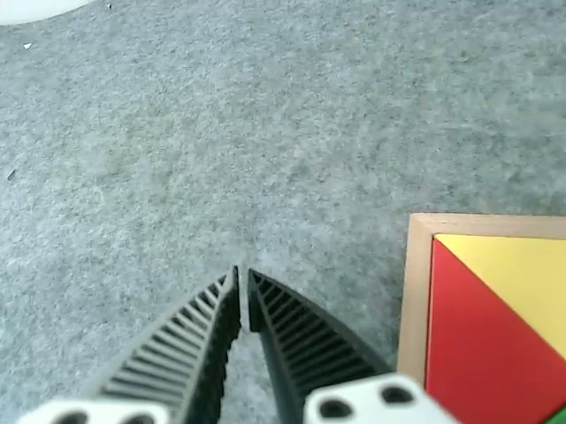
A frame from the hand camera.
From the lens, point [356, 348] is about 3 inches away.
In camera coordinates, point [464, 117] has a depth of 7 inches.
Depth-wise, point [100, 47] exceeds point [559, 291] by 7 inches.
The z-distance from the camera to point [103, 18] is 12 inches.
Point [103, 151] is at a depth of 10 inches.
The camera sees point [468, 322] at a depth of 5 inches.
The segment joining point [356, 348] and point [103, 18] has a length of 13 inches.
